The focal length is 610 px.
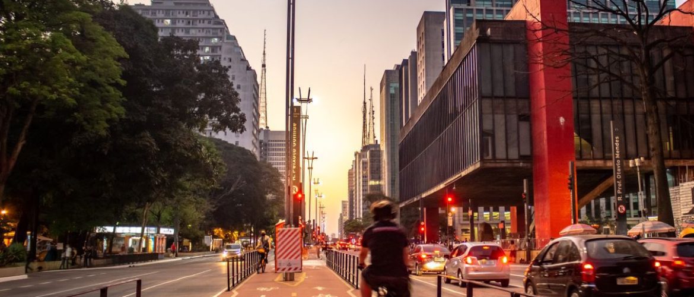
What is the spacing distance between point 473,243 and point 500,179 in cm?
3586

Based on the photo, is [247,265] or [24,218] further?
[24,218]

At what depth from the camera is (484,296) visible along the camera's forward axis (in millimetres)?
6898

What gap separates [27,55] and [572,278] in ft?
84.5

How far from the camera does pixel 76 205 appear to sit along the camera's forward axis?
40.4m

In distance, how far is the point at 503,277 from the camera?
845 inches

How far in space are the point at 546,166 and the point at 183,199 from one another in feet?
118

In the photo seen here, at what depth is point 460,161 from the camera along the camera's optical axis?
56969mm

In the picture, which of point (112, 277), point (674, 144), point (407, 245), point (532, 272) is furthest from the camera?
point (674, 144)

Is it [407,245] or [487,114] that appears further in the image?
[487,114]

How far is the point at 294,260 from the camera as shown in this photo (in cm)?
2377

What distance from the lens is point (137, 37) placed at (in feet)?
128

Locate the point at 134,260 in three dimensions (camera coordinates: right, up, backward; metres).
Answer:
(-19.03, -10.01, -54.47)

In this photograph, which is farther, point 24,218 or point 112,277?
point 24,218

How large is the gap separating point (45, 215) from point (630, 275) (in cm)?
4682

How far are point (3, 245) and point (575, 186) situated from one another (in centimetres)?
3819

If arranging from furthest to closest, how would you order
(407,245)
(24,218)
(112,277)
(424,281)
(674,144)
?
(674,144) > (24,218) > (112,277) > (424,281) > (407,245)

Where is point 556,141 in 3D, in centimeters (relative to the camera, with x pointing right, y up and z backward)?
(1634, 53, -4741)

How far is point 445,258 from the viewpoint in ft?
93.9

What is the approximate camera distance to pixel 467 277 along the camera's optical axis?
2141cm

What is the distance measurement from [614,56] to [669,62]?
5996 millimetres

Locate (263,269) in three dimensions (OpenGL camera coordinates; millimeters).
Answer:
(-4138, -5980, -30000)

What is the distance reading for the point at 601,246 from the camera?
12062 millimetres
